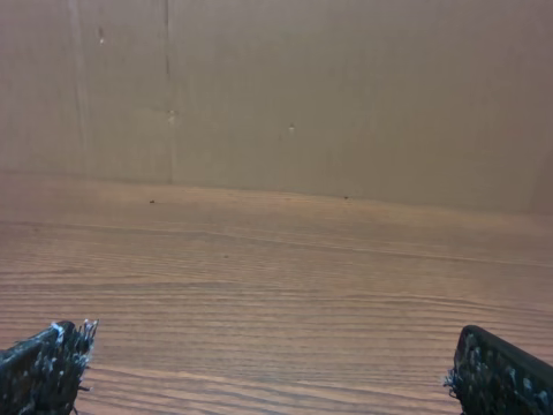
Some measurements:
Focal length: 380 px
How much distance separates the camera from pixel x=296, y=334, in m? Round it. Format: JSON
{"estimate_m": 0.35}

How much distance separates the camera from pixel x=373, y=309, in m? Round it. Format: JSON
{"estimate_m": 0.39}

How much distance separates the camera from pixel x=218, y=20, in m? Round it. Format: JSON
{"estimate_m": 0.53}

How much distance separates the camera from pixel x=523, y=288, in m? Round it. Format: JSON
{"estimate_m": 0.44}

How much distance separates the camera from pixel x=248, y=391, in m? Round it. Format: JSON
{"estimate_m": 0.29}

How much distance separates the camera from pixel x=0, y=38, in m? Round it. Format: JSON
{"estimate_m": 0.55}

